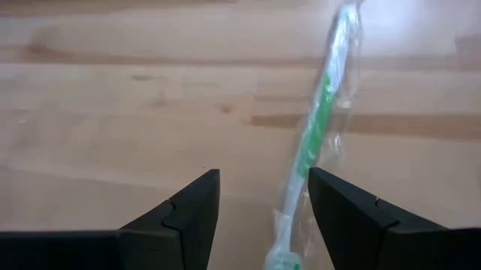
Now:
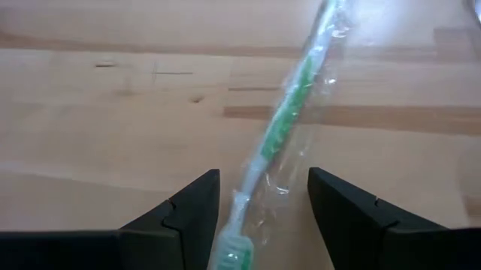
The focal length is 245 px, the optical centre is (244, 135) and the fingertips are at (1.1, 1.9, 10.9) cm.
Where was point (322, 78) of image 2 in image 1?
[344, 88]
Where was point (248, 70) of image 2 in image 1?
[273, 81]
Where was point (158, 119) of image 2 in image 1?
[192, 128]
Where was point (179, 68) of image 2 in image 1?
[209, 80]
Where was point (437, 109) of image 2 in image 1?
[461, 117]
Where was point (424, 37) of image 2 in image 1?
[445, 45]
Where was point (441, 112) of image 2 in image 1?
[465, 120]
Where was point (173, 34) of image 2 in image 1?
[202, 48]
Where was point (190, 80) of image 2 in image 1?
[220, 91]
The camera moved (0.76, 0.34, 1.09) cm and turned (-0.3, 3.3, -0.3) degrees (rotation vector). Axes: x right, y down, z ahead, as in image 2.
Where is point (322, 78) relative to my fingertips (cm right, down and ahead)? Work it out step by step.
In image 1: (344, 88)
Lens distortion: small
Corrected for the turn = (344, 88) rotated by (0.3, -3.3, 0.3) degrees = (328, 88)
Parallax in y = 88 - 78 = 10 px
Pixels from centre = 88 - 135 = -47 px
Depth = (focal length * move down - pixels from centre * move ahead) / parallax = (245 * 0.34 - (-47) * 1.09) / 10 = (83.3 - (-51.23)) / 10 = 134.53 / 10 = 13.5 cm
Right of the camera = (x - centre x) * depth / focal length = (322 - 244) * 13.5 / 245 = 4.3 cm
Down from the camera = (y - centre y) * depth / focal length = (78 - 135) * 13.5 / 245 = -3.1 cm
Offset = (right, down, depth) - fingertips = (4.3, -3.1, 13.5) - (1.1, 1.9, 10.9) = (3.2, -5.0, 2.6) cm
Would closing now pinch that exact spot? no
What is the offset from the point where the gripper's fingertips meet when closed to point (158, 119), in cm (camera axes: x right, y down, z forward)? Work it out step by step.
In image 1: (192, 128)
Lens distortion: small
Corrected for the turn = (192, 128) rotated by (0.3, -3.3, 0.3) degrees = (177, 126)
Parallax in x = 177 - 158 = 19 px
Pixels from centre = 177 - 244 = -67 px
Depth = (focal length * move right - pixels from centre * move ahead) / parallax = (245 * 0.76 - (-67) * 1.09) / 19 = (186.2 - (-73.03)) / 19 = 259.23 / 19 = 13.6 cm
Right of the camera = (x - centre x) * depth / focal length = (158 - 244) * 13.6 / 245 = -4.8 cm
Down from the camera = (y - centre y) * depth / focal length = (119 - 135) * 13.6 / 245 = -0.9 cm
Offset = (right, down, depth) - fingertips = (-4.8, -0.9, 13.6) - (1.1, 1.9, 10.9) = (-5.9, -2.8, 2.7) cm
Would closing now pinch that exact spot? no
